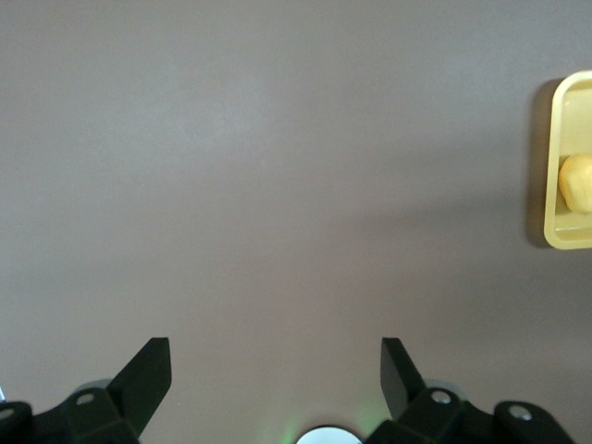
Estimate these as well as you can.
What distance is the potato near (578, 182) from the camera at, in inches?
20.5 inches
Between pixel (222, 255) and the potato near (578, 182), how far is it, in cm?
56.6 centimetres
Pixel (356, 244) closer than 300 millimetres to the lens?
No
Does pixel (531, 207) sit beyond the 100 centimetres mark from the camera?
No
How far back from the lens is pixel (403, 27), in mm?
523 millimetres
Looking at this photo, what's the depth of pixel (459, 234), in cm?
58.7 centimetres
